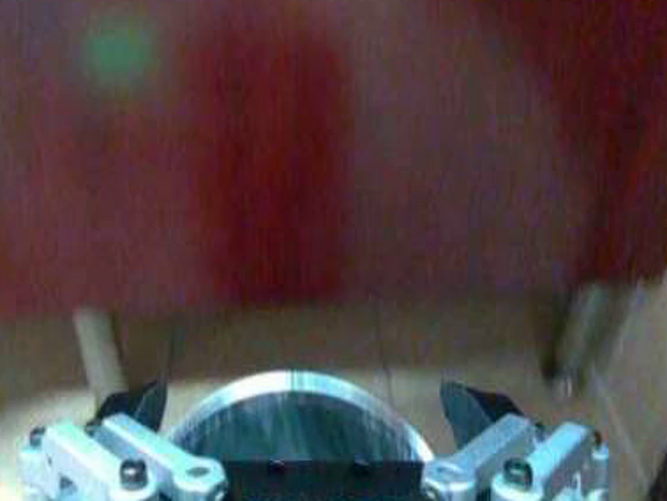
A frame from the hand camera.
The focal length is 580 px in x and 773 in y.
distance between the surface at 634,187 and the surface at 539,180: 0.100 m.
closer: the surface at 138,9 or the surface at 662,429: The surface at 138,9.
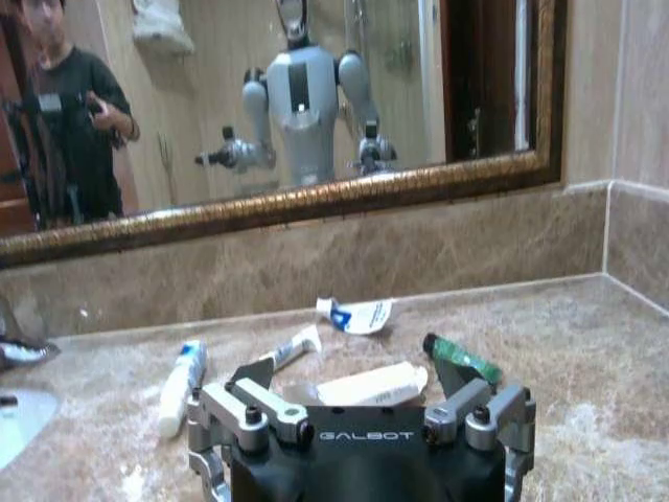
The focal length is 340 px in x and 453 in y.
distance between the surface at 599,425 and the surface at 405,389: 0.196 m.
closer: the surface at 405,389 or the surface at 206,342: The surface at 405,389.
